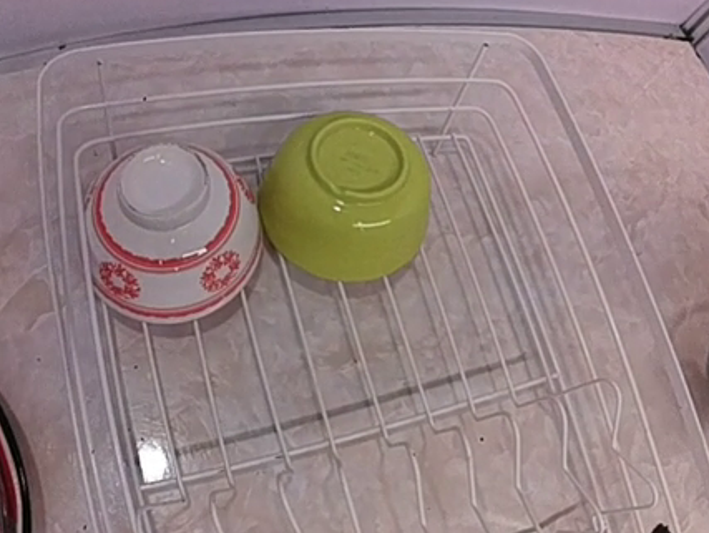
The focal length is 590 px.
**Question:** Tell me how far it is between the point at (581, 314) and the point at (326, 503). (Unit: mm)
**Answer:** 241 millimetres

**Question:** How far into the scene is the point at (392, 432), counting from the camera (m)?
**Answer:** 0.354 metres

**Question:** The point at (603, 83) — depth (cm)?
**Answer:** 55.5 centimetres

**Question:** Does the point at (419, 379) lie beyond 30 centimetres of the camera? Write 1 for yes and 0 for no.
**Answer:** 1

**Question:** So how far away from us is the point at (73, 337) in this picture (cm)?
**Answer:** 32.1 centimetres

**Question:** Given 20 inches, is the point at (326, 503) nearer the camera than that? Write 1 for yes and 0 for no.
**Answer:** 1

